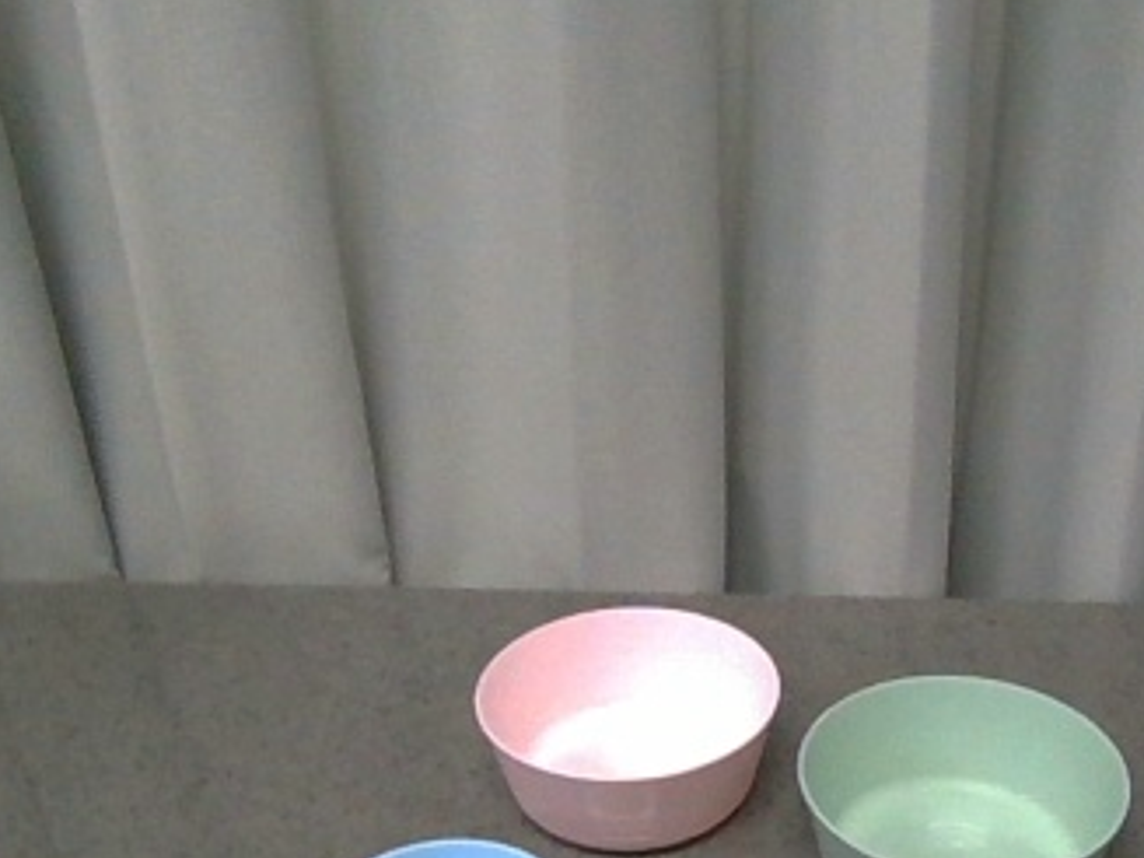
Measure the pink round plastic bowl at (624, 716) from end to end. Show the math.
Physical size: about 11.2 cm
Edges: (484, 728), (764, 728)
Size in pixels = 764 - 484 = 280 px
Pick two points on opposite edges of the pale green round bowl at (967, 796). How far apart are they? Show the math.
Physical size: about 11.4 cm
Edges: (813, 814), (1124, 814)
Size in pixels = 1124 - 813 = 311 px
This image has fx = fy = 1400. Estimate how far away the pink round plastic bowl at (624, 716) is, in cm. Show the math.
Depth = focal length * physical size / size in pixels = 1400 * 11.2 / 280 = 56.0 cm
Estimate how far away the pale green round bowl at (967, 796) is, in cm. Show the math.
Depth = focal length * physical size / size in pixels = 1400 * 11.4 / 311 = 51.3 cm
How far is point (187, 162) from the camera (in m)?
0.582
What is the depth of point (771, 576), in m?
0.735
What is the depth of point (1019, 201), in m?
0.646
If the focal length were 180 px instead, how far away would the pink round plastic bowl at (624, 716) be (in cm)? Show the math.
Depth = focal length * physical size / size in pixels = 180 * 11.2 / 280 = 7.2 cm
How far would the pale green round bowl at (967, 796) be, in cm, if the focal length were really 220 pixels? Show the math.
Depth = focal length * physical size / size in pixels = 220 * 11.4 / 311 = 8.1 cm
